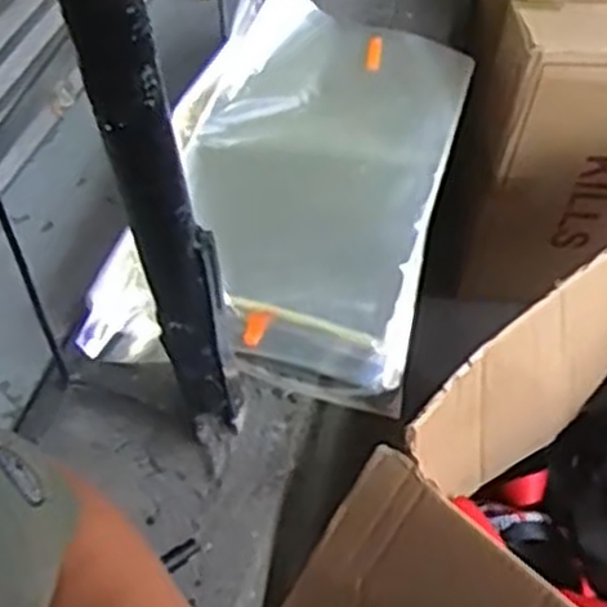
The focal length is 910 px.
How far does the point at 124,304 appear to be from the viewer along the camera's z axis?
839 millimetres

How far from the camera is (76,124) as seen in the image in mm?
1038

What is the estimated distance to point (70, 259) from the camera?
3.103 ft

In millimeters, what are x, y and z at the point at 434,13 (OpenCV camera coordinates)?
(164, -361, 1118)

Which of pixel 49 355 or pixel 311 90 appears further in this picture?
pixel 311 90

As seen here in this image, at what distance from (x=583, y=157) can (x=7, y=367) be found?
68.0 cm

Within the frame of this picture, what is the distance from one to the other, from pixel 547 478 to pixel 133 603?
1.968 ft

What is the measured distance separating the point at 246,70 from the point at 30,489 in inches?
27.31

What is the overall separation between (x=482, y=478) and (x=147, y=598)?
1.811ft

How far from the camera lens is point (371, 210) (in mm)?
906

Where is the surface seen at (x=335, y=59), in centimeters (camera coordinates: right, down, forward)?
(3.7, -28.1, 103.5)

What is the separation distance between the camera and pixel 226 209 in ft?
2.990

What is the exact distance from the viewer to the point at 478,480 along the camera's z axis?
881 millimetres

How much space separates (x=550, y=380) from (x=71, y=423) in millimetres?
433

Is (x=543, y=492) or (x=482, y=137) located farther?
(x=482, y=137)

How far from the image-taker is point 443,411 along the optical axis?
0.747 metres

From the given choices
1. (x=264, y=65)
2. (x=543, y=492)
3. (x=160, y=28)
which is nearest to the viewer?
(x=543, y=492)

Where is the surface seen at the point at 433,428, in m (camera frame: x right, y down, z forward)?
(0.104, 0.099, 0.750)

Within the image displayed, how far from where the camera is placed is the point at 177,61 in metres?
1.123

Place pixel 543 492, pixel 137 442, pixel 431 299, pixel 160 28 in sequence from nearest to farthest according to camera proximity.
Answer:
pixel 137 442
pixel 543 492
pixel 160 28
pixel 431 299

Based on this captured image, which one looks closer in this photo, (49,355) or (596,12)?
(49,355)

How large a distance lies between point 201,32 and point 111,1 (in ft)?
2.398

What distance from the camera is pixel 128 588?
38.6 centimetres
